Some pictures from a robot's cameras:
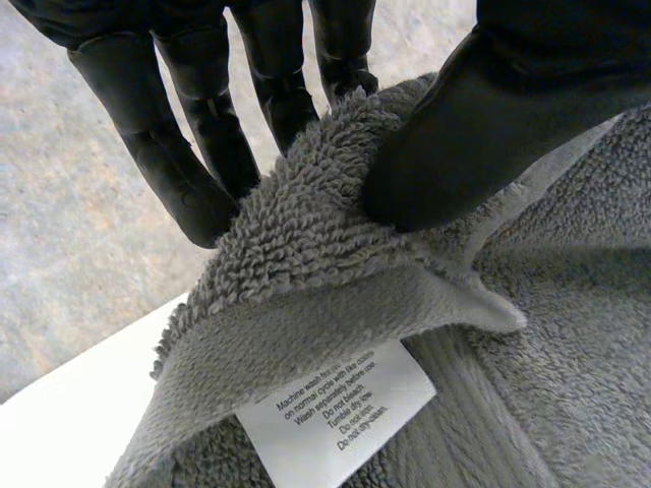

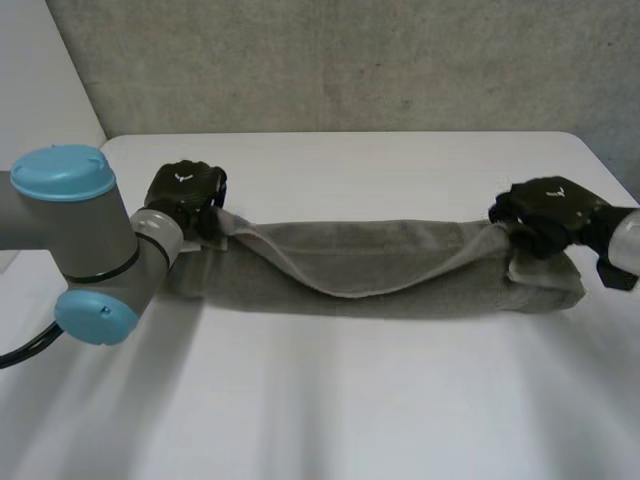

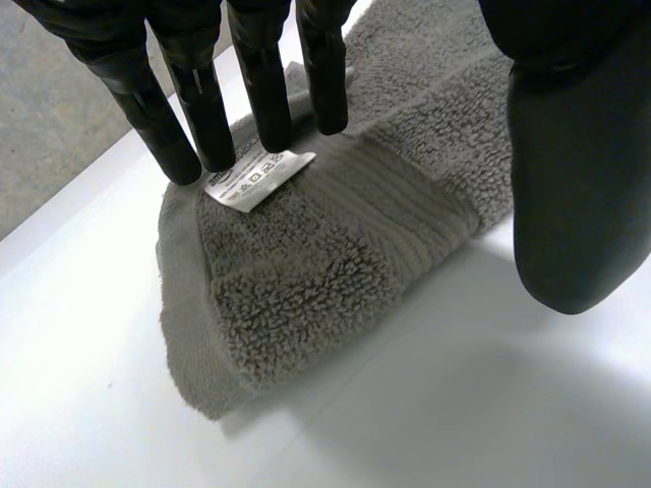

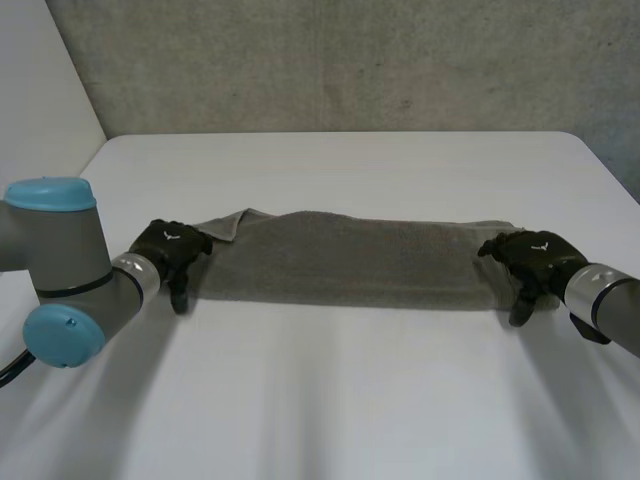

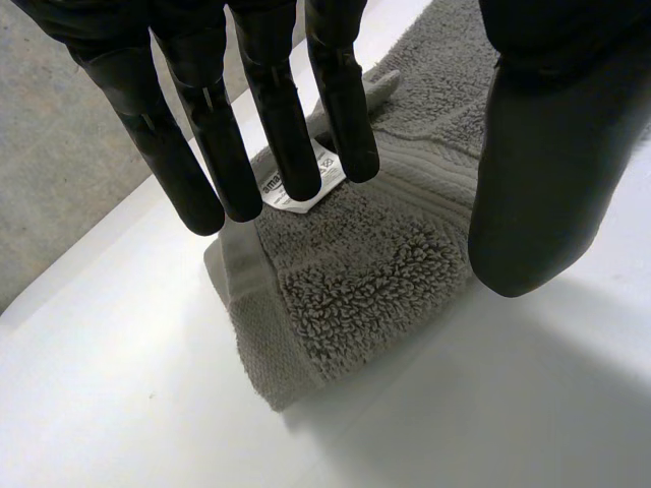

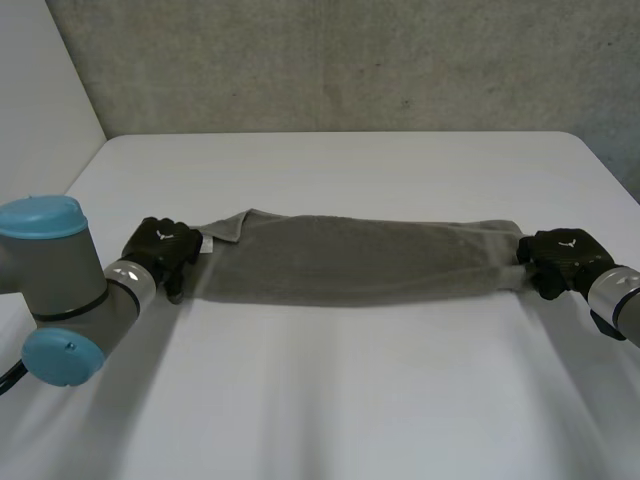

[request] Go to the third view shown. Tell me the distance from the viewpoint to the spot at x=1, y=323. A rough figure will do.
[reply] 32 cm.
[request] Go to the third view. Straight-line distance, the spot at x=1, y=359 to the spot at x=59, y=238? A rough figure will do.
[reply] 15 cm.
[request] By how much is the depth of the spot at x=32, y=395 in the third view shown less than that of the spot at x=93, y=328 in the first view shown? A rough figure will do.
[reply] 33 cm.
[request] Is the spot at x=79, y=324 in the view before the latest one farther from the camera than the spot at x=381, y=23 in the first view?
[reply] No.
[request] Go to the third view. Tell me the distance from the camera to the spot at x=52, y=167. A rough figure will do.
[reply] 52 cm.
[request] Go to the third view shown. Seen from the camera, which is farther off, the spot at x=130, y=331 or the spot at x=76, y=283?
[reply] The spot at x=76, y=283.
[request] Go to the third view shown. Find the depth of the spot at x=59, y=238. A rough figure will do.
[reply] 39 cm.
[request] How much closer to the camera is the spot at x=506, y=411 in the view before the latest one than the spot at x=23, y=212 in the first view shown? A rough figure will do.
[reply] 38 cm.
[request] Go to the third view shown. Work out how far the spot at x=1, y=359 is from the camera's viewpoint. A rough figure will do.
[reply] 28 cm.
